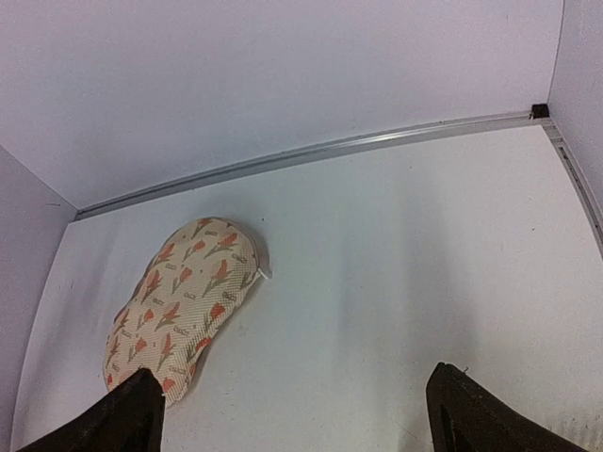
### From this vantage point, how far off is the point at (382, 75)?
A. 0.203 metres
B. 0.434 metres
B.

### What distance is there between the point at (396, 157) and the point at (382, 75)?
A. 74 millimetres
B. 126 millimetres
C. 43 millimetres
B.

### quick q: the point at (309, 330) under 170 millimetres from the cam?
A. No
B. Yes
A.

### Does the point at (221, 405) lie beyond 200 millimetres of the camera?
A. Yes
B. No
A.

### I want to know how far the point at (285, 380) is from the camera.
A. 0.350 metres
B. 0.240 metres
A.

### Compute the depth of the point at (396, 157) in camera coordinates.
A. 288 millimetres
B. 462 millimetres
B.

